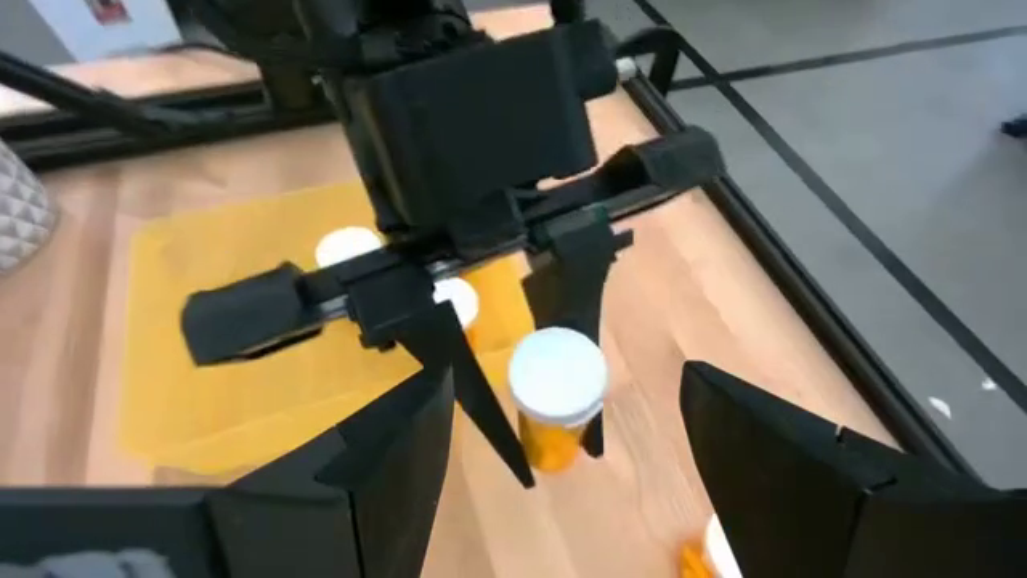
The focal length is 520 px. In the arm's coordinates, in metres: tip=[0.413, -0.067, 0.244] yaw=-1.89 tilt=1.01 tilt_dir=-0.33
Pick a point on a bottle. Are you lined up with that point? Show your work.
Bottle: pixel (557, 374)
Going straight down, the gripper lands at: (557, 421)
Error right in the image ~ 0.000 m
Error up in the image ~ 0.014 m
Image right, in the arm's axes = (cos(yaw), sin(yaw)) = (cos(-1.89), sin(-1.89)) = (-0.314, -0.949)
Image up, in the arm's axes = (-sin(yaw), cos(yaw)) = (0.949, -0.314)
Move = error right * image right + error up * image up = 0.000 * (-0.314, -0.949) + 0.014 * (0.949, -0.314) = (0.013, -0.004) m
Goal = tip + move = (0.413, -0.067) + (0.013, -0.004) = (0.426, -0.071) m
Length of the move = sqrt(0.013**2 + (-0.004)**2) = 0.014 m
Lined up (within 0.02 m)? 0.014 < 0.02, so yes
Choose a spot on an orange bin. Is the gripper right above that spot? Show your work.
Orange bin: pixel (212, 418)
Going straight down, the gripper lands at: (557, 421)
Error right in the image ~ -0.218 m
Error up in the image ~ 0.095 m
Image right, in the arm's axes = (cos(yaw), sin(yaw)) = (cos(-1.89), sin(-1.89)) = (-0.314, -0.949)
Image up, in the arm's axes = (-sin(yaw), cos(yaw)) = (0.949, -0.314)
Move = error right * image right + error up * image up = -0.218 * (-0.314, -0.949) + 0.095 * (0.949, -0.314) = (0.159, 0.177) m
Goal = tip + move = (0.413, -0.067) + (0.159, 0.177) = (0.572, 0.110) m
Length of the move = sqrt(0.159**2 + 0.177**2) = 0.238 m
Lined up (within 0.02 m)? 0.238 >= 0.02, so no
